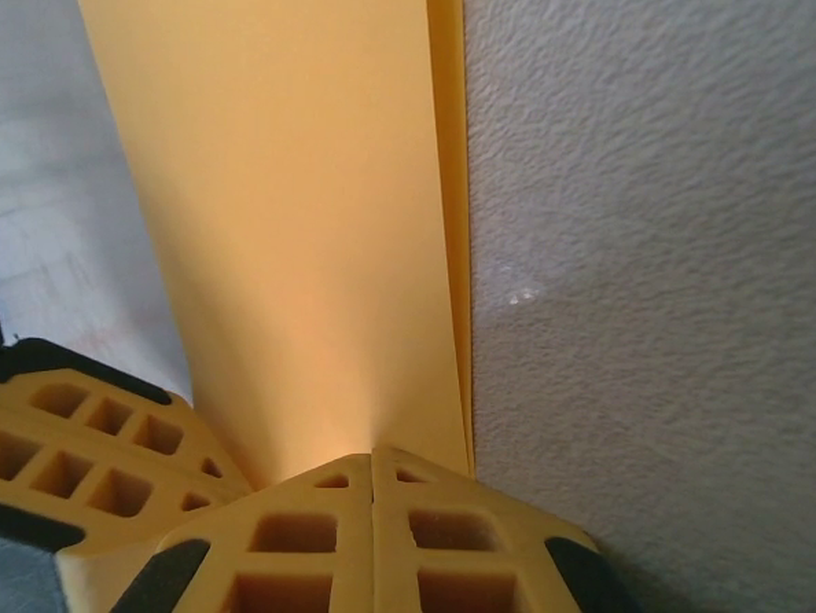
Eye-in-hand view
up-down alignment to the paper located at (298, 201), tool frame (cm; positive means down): -4.7
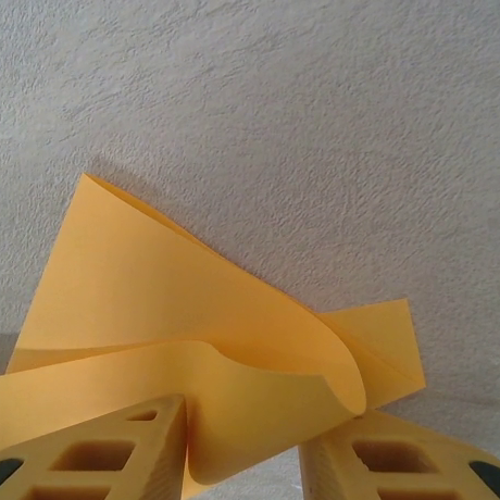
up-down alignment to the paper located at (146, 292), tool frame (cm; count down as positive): -2.5
